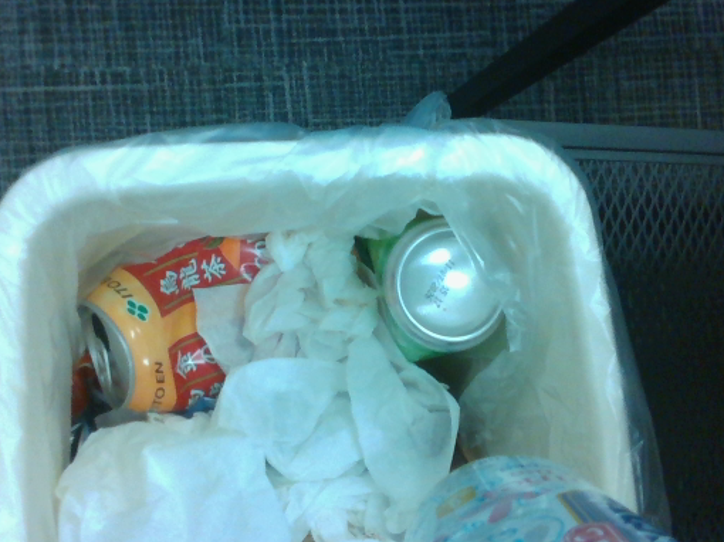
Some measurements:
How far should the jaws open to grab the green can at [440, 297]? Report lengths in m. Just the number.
0.048
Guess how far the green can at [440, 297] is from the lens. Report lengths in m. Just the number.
0.396
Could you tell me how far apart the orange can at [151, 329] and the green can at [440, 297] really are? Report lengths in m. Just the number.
0.144
